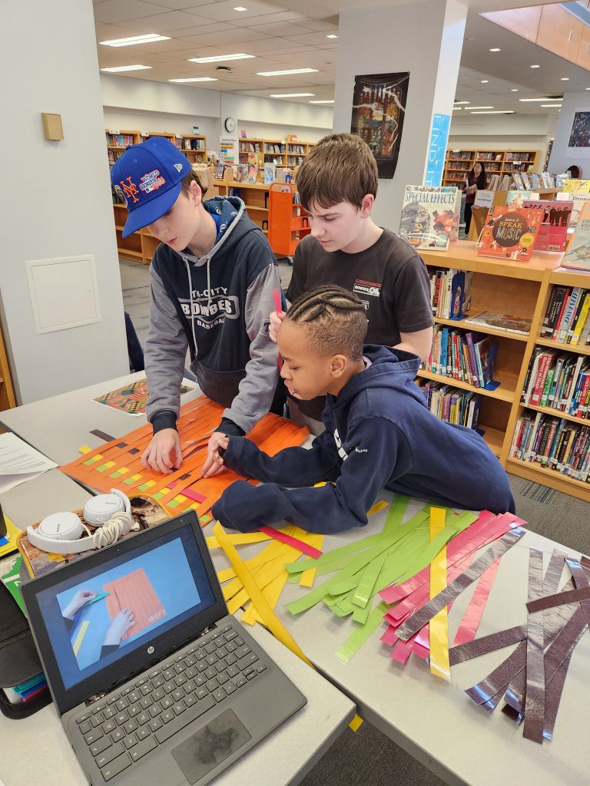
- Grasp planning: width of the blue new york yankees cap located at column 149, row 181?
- around 0.15 m
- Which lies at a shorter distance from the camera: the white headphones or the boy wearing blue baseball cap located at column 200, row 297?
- the white headphones
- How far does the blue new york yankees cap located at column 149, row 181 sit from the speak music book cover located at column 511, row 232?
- around 1.71 m
